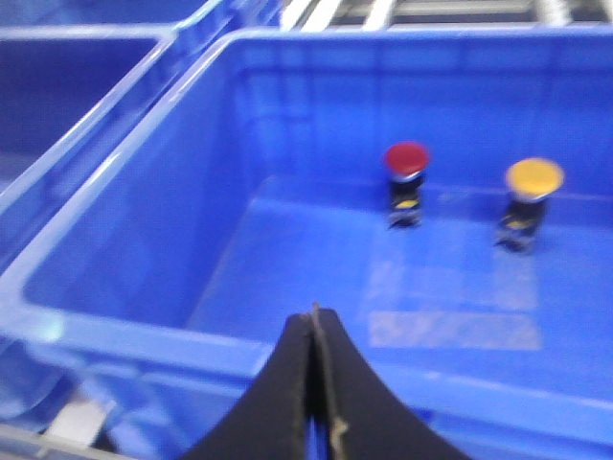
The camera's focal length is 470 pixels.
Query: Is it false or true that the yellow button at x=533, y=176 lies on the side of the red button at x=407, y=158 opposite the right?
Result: false
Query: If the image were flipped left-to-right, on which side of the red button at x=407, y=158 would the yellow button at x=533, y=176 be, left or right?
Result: left
